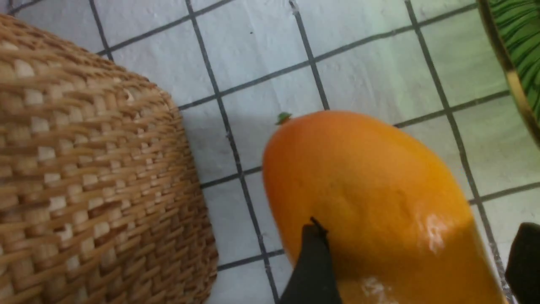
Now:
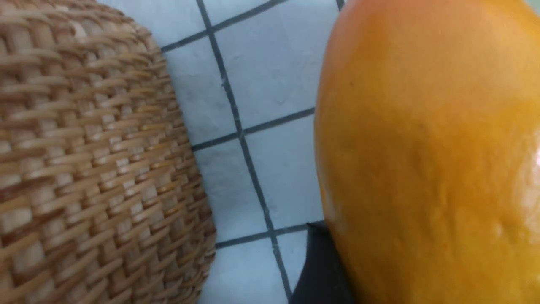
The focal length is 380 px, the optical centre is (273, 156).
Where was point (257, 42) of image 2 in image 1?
[255, 105]
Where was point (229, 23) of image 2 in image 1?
[233, 90]
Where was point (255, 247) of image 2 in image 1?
[251, 268]
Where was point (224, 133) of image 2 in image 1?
[227, 174]
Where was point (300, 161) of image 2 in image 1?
hidden
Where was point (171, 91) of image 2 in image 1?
[186, 141]
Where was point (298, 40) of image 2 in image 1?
[287, 104]
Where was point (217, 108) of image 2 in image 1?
[222, 154]
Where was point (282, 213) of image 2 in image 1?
[273, 238]
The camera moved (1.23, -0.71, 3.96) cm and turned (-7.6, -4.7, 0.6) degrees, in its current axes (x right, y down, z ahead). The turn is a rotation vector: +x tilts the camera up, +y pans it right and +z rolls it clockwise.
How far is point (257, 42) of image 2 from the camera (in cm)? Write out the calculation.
Match in image 1: (255, 105)
Lens distortion: small
Without the rotation = (255, 105) rotated by (7.6, 4.7, -0.6) degrees = (285, 52)
Disparity in x = 285 - 257 = 28 px
Pixels from centre = 285 - 273 = 12 px
Depth = (focal length * move right - pixels from centre * move ahead) / disparity = (380 * 1.23 - 12 * 3.96) / 28 = (467.4 - 47.52) / 28 = 419.88 / 28 = 15.0 cm
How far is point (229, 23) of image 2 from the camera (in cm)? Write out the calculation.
Match in image 1: (233, 90)
Lens distortion: small
Without the rotation = (233, 90) rotated by (7.6, 4.7, -0.6) degrees = (263, 37)
Disparity in x = 263 - 229 = 34 px
Pixels from centre = 263 - 273 = -10 px
Depth = (focal length * move right - pixels from centre * move ahead) / disparity = (380 * 1.23 - (-10) * 3.96) / 34 = (467.4 - (-39.6)) / 34 = 507 / 34 = 14.9 cm
